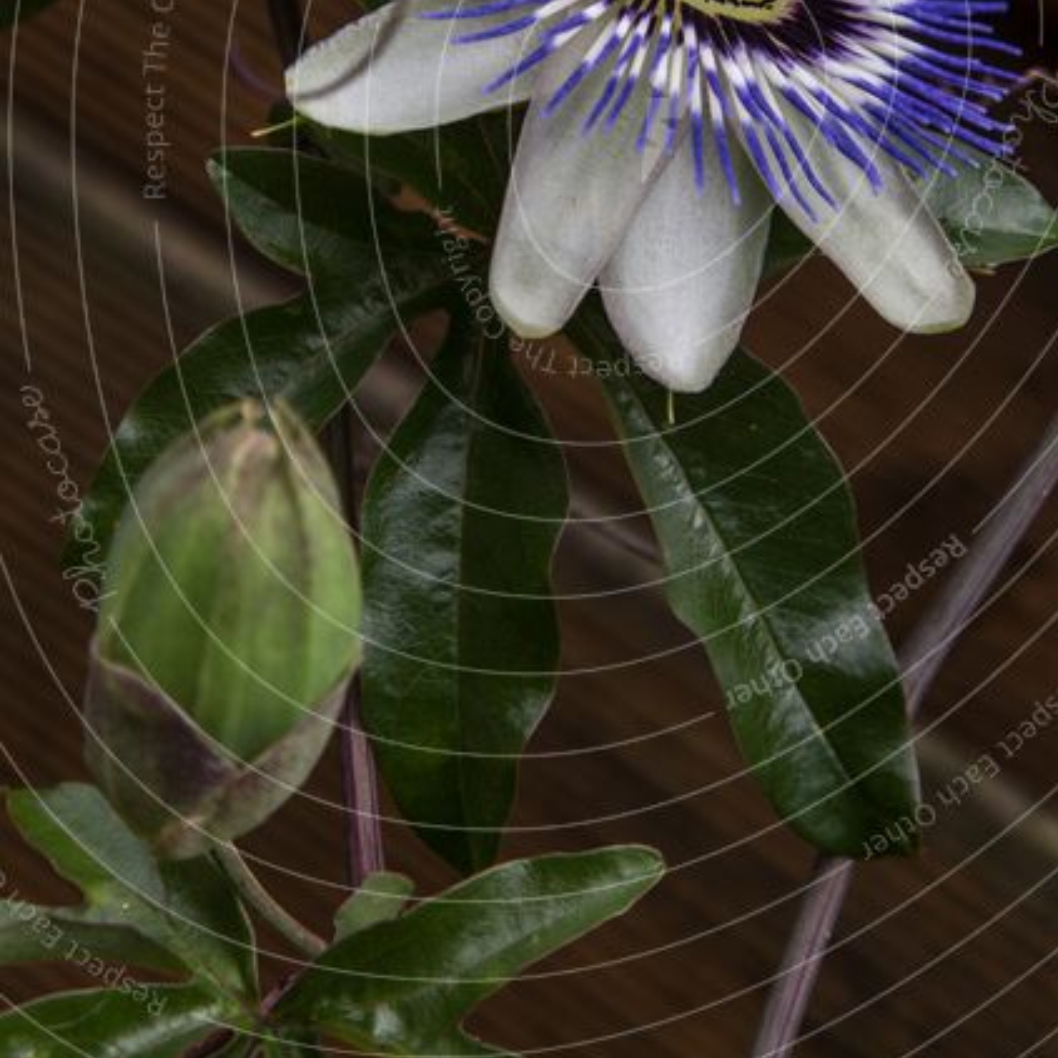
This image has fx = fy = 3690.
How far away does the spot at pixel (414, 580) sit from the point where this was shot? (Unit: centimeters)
35.9 cm.
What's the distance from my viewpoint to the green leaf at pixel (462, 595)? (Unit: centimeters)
36.0 cm.
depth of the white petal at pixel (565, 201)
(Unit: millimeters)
348 mm.
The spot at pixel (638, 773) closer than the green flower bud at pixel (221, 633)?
No.
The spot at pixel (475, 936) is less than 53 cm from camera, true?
Yes.
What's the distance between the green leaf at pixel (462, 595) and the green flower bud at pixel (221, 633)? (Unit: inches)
2.2 in.
